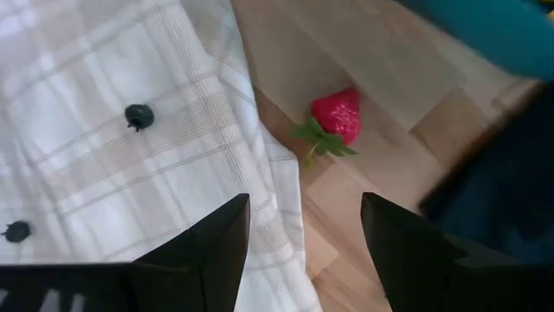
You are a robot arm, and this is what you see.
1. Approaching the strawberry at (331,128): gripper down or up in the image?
up
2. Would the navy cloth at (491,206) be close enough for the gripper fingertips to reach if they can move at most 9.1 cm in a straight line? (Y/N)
N
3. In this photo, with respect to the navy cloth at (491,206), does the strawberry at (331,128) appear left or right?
left
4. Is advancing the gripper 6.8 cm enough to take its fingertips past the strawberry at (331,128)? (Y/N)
Y
